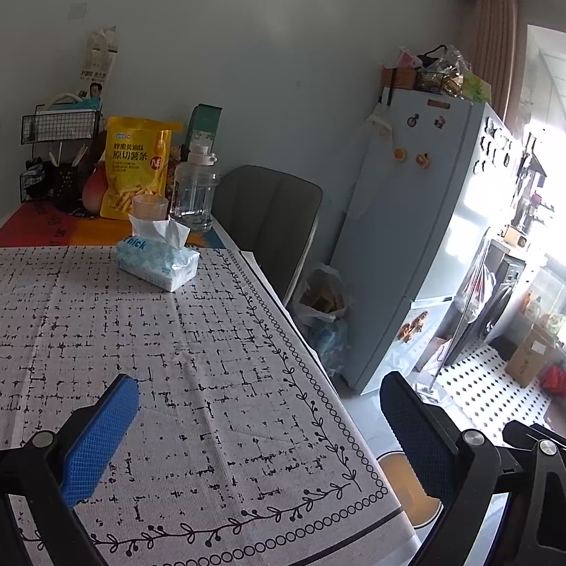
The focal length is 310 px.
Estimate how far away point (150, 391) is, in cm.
33.7
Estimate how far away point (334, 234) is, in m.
1.451
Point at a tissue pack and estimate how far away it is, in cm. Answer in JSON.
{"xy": [154, 254], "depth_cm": 51.9}
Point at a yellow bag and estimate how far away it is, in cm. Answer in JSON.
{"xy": [138, 144], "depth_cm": 68.8}
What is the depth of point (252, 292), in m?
0.589
